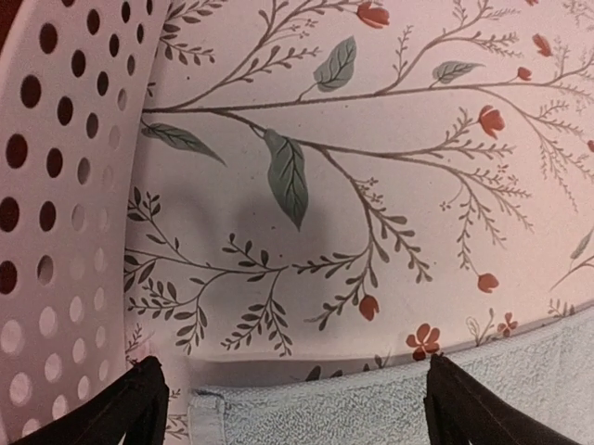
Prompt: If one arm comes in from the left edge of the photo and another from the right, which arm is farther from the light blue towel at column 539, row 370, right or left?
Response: left

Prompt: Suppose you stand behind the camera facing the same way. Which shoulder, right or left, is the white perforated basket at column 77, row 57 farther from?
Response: right

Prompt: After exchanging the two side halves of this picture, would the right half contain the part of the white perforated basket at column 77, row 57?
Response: yes

